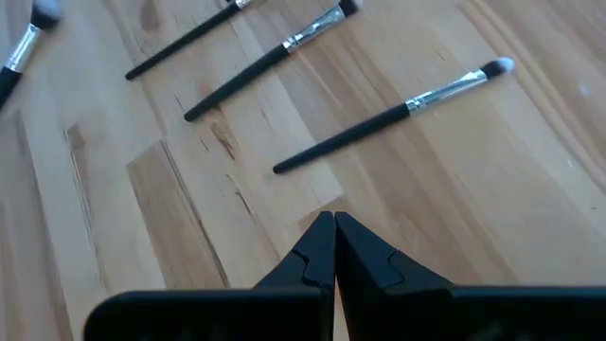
Input: A vertical partition drawn in the image halfway between the thin brush located at (x=49, y=20) and the handle located at (x=399, y=113) splits the picture in two. Which part holds the handle located at (x=399, y=113): left or right?
Output: right
Input: With fake shallow focus locked on the nearest part of the scene, which of the thin brush located at (x=49, y=20) or the handle located at (x=399, y=113) would look crisper?
Output: the handle
Input: To bring the handle located at (x=399, y=113) to the middle of the view, should the image content be dragged right or left?
Output: left
Input: With focus locked on the thin brush located at (x=49, y=20), does the handle located at (x=399, y=113) sit behind the focus or in front of the focus?
Output: in front of the focus
